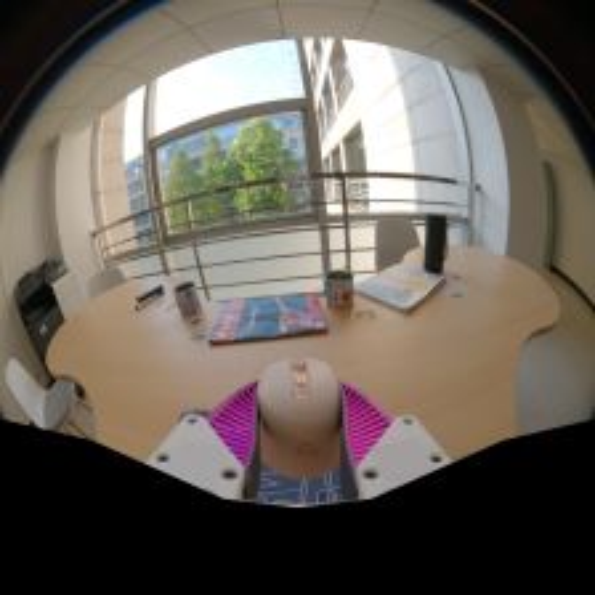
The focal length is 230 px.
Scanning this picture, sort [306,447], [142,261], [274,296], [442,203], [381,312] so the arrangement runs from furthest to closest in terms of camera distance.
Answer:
[142,261] → [442,203] → [274,296] → [381,312] → [306,447]

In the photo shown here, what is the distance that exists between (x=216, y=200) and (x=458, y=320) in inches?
76.80

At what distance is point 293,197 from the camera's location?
181.4 cm

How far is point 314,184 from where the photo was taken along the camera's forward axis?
1.731 metres

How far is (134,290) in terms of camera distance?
93.9 centimetres

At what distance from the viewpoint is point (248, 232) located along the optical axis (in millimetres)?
1954

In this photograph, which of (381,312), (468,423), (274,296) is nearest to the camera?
(468,423)

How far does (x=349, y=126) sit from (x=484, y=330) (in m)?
2.284

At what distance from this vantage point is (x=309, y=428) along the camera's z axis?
112mm

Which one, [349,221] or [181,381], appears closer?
[181,381]

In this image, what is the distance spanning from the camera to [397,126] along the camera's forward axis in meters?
2.366

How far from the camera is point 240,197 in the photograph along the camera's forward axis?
1813 millimetres

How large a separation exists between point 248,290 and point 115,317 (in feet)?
4.861

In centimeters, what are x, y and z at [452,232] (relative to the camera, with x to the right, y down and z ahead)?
(169.7, -70.4, 205.7)

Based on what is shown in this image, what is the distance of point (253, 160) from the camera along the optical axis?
5.539 ft

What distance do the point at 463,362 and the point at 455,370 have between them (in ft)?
0.109

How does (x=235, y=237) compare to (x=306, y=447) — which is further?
(x=235, y=237)

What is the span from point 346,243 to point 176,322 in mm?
1554

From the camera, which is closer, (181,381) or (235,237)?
(181,381)

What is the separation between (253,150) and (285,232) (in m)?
0.786

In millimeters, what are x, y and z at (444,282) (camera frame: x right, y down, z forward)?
(494, -47, 668)

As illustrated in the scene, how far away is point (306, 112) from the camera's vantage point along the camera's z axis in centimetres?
145.7

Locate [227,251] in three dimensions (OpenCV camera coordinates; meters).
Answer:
(-0.640, -0.414, 2.013)
